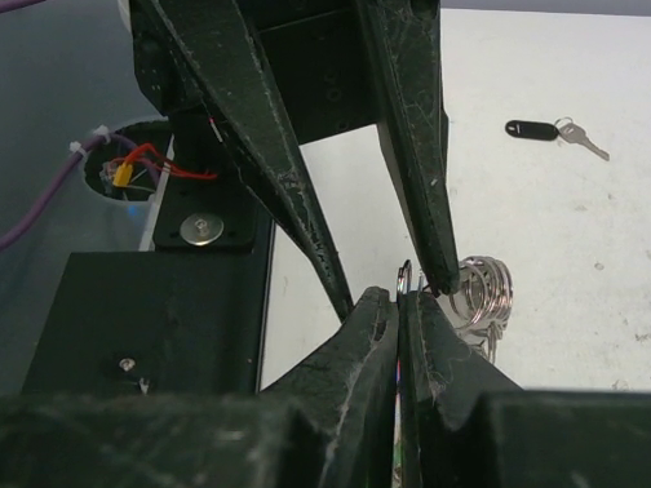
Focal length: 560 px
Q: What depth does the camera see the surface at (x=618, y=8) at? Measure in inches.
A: 25.4 inches.
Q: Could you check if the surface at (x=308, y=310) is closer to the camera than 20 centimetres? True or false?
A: False.
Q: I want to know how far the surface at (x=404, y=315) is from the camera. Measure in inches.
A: 5.2 inches.
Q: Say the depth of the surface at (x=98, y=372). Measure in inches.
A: 14.2 inches.
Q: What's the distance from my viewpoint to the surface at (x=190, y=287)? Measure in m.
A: 0.395 metres.
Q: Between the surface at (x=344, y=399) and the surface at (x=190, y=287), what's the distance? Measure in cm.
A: 32.9 centimetres.
